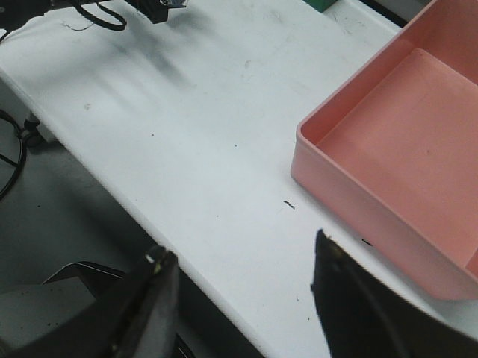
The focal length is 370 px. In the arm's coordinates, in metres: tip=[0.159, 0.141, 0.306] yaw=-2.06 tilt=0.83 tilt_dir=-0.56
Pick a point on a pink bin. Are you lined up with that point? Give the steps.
Pink bin: pixel (385, 154)
Spot straight below the gripper: (226, 333)
Error right in the image ≈ 0.203 m
Error up in the image ≈ 0.204 m
Image right, in the arm's axes = (cos(yaw), sin(yaw)) = (cos(-2.06), sin(-2.06)) = (-0.470, -0.883)
Image up, in the arm's axes = (-sin(yaw), cos(yaw)) = (0.883, -0.470)
Move = error right * image right + error up * image up = 0.203 * (-0.470, -0.883) + 0.204 * (0.883, -0.470) = (0.085, -0.275) m
Goal = tip + move = (0.159, 0.141) + (0.085, -0.275) = (0.244, -0.134) m
Length of the move = sqrt(0.085^2 + (-0.275)^2) = 0.288 m
Lined up (within 0.02 m)? 0.288 >= 0.02, so no
